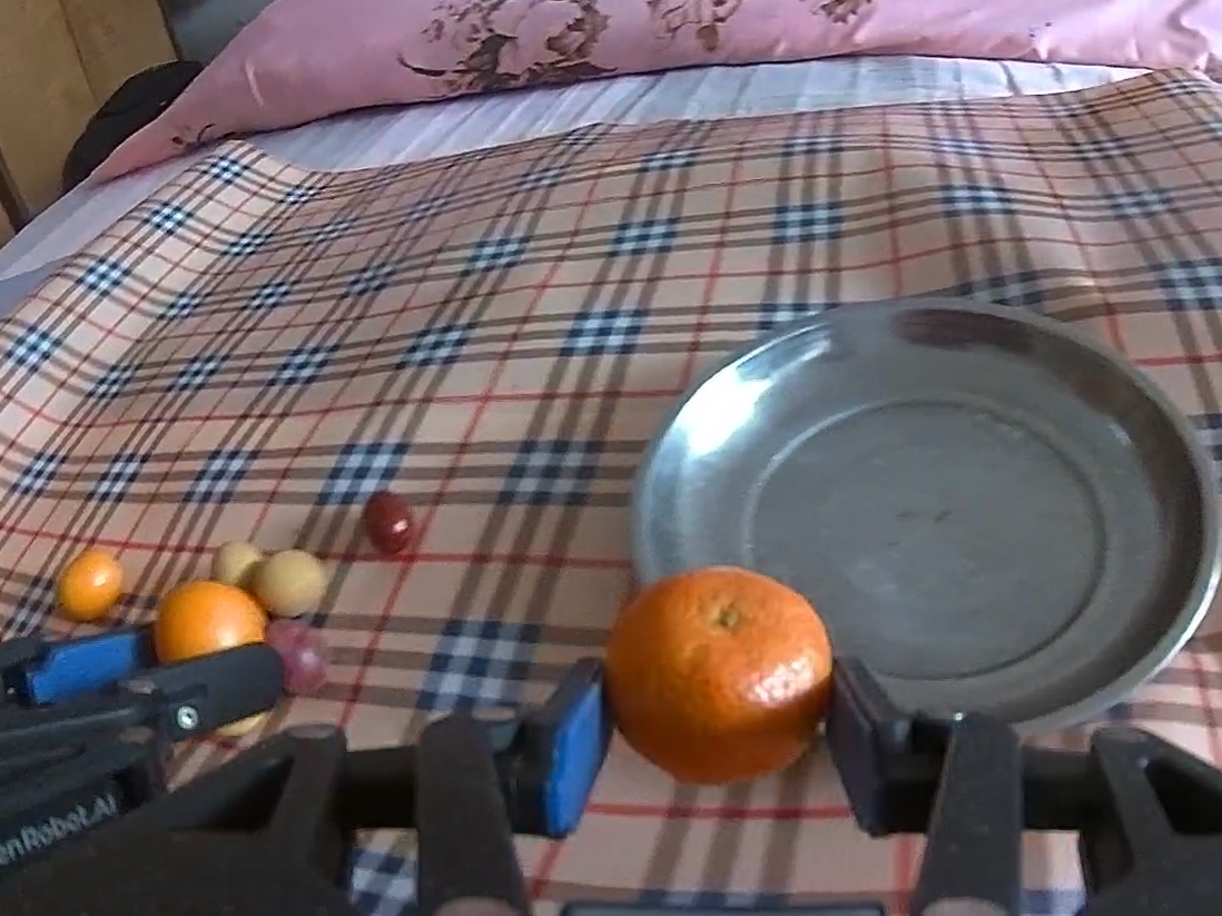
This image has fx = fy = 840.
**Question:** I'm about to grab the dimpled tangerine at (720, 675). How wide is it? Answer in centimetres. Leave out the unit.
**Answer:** 3.6

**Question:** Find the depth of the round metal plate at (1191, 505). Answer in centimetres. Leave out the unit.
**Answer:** 26.3

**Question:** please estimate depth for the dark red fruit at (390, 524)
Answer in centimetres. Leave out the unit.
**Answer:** 32.3

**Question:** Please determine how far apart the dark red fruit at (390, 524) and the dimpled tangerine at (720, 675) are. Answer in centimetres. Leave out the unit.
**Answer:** 24.3

